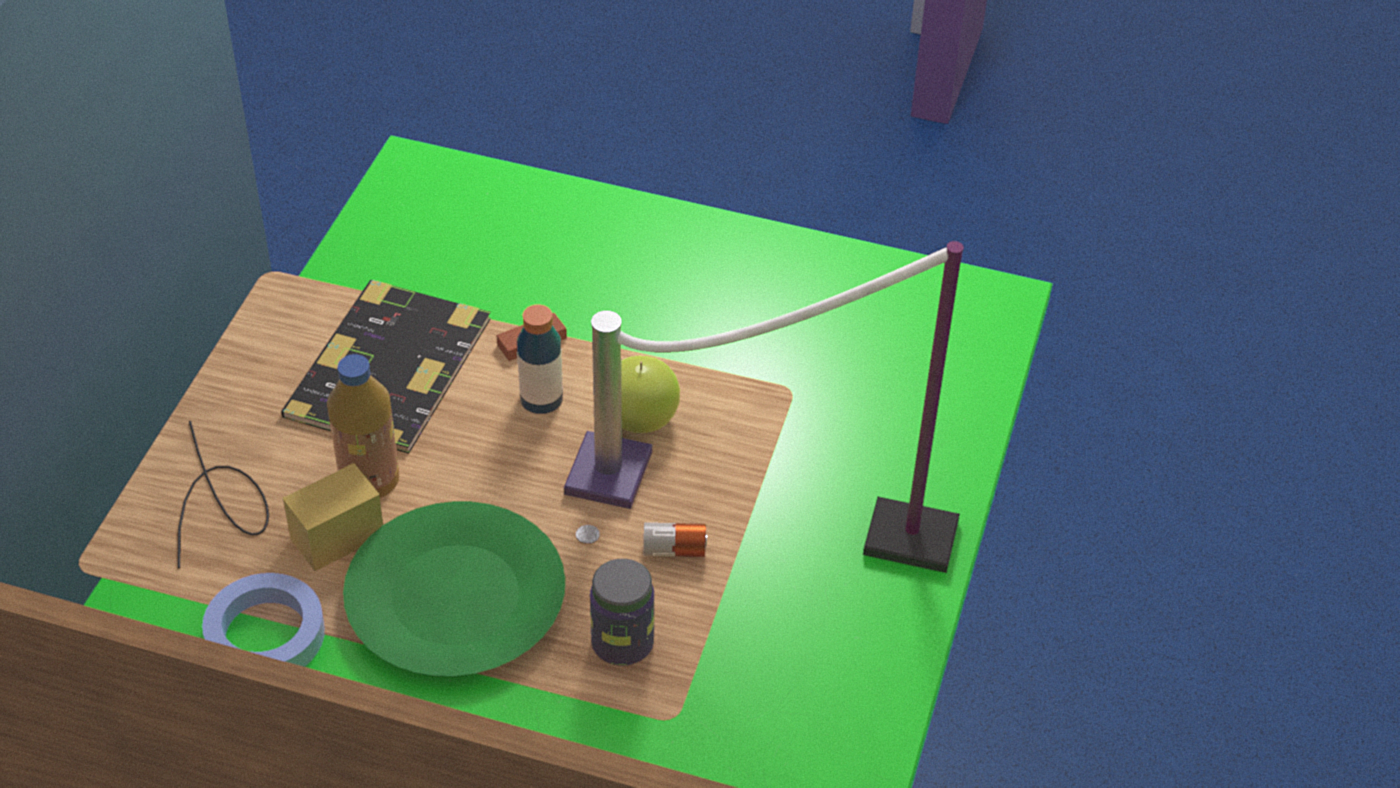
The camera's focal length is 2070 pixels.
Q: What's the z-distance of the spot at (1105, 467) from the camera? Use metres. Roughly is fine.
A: 3.4 m.
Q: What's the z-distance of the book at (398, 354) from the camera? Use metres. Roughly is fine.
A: 2.2 m.
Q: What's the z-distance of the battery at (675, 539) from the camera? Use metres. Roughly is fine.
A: 2.0 m.
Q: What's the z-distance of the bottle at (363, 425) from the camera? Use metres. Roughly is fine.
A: 2.0 m.
